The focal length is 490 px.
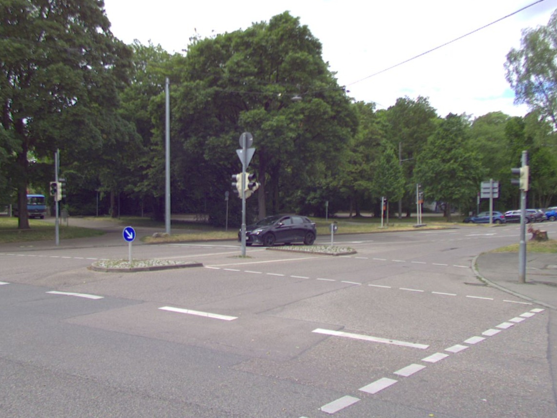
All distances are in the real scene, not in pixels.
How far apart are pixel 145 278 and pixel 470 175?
157ft

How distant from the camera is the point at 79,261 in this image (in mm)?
15269

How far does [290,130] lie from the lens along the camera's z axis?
27.8 m

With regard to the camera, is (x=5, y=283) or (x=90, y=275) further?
(x=90, y=275)

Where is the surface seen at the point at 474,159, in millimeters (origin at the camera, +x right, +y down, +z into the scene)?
(20560, -5088, 55243)

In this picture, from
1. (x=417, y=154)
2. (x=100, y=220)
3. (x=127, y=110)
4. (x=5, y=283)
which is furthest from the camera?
(x=417, y=154)

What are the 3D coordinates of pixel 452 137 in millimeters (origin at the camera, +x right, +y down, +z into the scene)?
(17963, -7362, 54324)

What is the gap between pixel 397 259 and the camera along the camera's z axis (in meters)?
18.8

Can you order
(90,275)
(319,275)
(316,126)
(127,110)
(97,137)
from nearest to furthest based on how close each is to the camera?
(90,275) → (319,275) → (97,137) → (316,126) → (127,110)

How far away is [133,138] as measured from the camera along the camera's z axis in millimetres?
29183

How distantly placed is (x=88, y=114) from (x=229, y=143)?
27.4 feet

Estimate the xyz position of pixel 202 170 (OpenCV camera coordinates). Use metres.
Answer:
(-6.48, -3.14, 40.74)

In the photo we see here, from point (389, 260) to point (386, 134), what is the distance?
46414 mm

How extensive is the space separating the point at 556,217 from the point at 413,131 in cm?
1880

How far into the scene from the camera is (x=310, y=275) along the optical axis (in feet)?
42.6

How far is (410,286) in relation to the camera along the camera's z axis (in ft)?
39.1

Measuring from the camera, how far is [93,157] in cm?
2834

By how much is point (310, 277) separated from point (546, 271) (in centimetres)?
872

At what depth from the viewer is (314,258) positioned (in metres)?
18.3

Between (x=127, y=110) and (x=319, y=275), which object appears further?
(x=127, y=110)

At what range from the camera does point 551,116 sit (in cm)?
3157

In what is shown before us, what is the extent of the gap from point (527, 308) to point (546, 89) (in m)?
26.8

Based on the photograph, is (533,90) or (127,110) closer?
(533,90)
